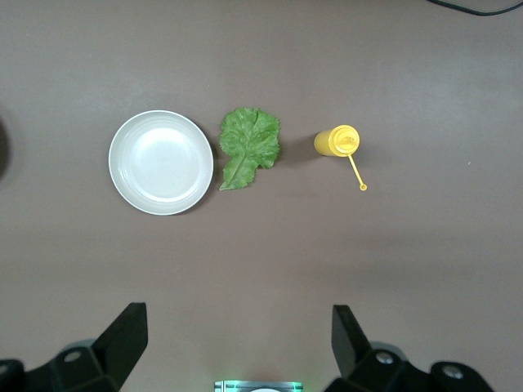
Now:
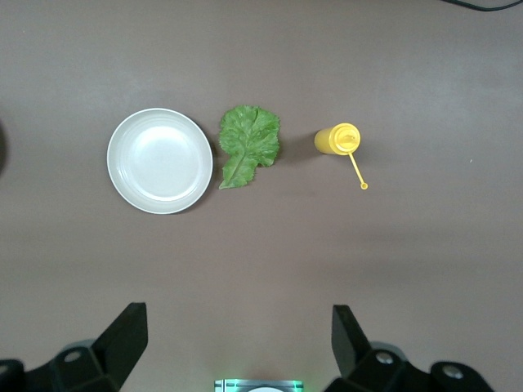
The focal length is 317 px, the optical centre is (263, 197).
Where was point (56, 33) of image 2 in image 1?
[59, 36]
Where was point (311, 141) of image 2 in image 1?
[311, 143]
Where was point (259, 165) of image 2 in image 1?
[259, 167]
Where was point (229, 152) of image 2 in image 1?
[229, 153]
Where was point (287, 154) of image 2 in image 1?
[287, 156]
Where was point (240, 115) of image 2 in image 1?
[241, 117]
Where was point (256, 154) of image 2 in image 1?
[256, 156]
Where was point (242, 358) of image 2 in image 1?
[242, 359]
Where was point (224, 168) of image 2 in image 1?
[224, 170]
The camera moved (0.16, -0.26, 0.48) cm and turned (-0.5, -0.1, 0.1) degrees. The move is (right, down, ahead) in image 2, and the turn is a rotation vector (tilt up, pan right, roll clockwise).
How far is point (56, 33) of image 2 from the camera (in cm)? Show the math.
Same point in image 1: (59, 36)
Lens distortion: small
With the camera's turn undone = (59, 36) rotated by (0.5, 0.1, -0.1) degrees = (59, 33)
Parallax in x = 59 - 56 = 3 px, too small to triangulate
Depth: about 58.0 cm
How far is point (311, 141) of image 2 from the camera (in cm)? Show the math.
Same point in image 1: (311, 143)
Lens distortion: small
With the camera's turn undone = (311, 143) rotated by (0.5, 0.1, -0.1) degrees = (312, 140)
Parallax in x = 312 - 311 = 1 px, too small to triangulate
Depth: about 61.1 cm
